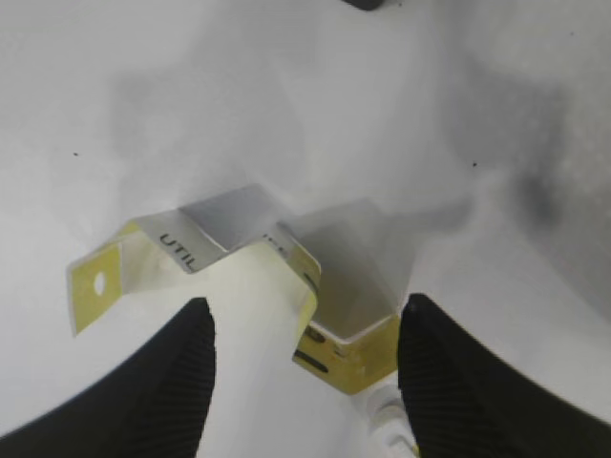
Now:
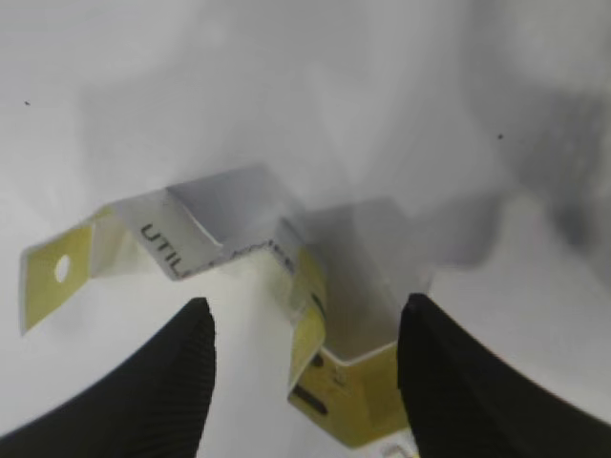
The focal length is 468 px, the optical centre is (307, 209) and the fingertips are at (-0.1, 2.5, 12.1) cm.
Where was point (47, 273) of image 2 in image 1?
[87, 286]
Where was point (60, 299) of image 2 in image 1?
[101, 309]
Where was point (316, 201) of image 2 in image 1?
[305, 207]
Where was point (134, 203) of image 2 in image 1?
[152, 219]
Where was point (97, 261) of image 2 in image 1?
[127, 278]
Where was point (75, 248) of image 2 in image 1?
[108, 265]
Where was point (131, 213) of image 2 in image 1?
[150, 226]
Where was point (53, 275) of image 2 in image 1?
[93, 288]
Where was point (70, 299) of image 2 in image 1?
[109, 309]
